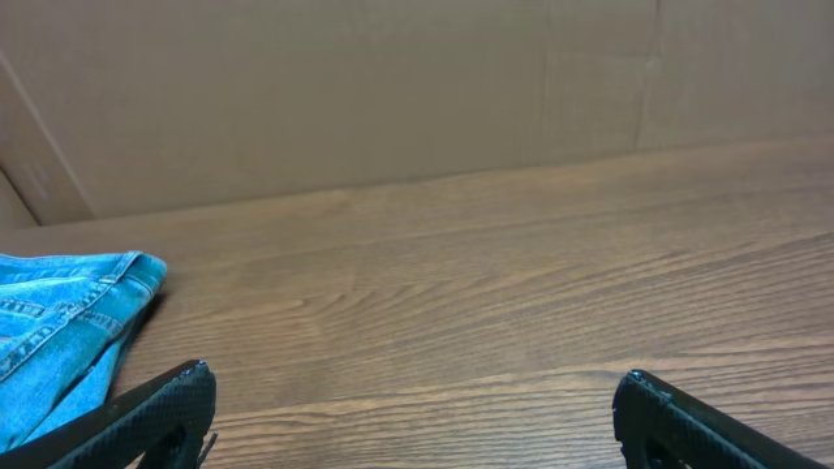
Only counting the approach direction, the denim located at (73, 297) is forward of the fingertip plane by 214 millimetres.
For alignment with the denim located at (73, 297), the direction of travel is left.
